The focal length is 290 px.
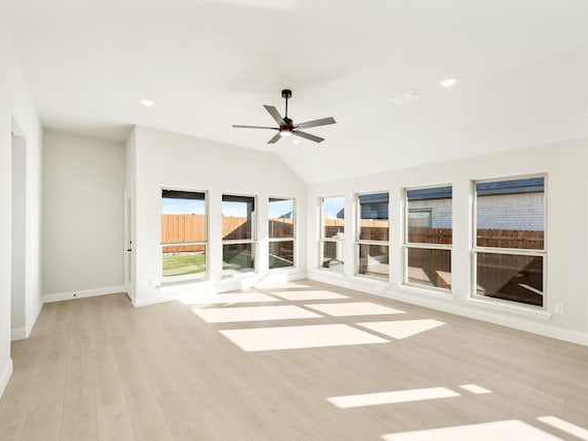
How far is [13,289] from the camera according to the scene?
3.50 m

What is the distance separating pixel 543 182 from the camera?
3674mm

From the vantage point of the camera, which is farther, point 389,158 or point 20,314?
point 389,158

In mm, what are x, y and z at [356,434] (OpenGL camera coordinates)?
(415, -1423, -1886)

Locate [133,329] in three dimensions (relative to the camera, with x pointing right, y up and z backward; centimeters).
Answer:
(-209, -143, -382)

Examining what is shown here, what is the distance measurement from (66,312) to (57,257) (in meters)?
1.18

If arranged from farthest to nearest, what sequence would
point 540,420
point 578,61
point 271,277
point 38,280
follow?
point 271,277 > point 38,280 > point 578,61 > point 540,420

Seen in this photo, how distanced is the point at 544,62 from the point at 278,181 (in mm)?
4908

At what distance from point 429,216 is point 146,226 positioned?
15.8ft

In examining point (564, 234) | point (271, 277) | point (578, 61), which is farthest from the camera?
point (271, 277)

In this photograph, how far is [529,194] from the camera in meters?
3.79

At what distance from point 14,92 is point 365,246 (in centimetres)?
561

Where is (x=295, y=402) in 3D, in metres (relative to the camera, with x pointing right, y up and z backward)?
(0.01, -1.43, -2.25)

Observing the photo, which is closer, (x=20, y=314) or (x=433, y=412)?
(x=433, y=412)

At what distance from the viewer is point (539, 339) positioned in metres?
3.41

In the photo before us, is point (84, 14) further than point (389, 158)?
No

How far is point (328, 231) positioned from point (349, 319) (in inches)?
119

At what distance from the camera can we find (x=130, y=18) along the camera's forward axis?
89.2 inches

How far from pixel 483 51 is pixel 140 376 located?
426 centimetres

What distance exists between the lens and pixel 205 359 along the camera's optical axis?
2976 millimetres

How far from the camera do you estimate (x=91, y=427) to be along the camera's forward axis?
6.58 ft

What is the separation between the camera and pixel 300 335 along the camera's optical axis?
359 cm

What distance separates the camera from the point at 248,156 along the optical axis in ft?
20.2
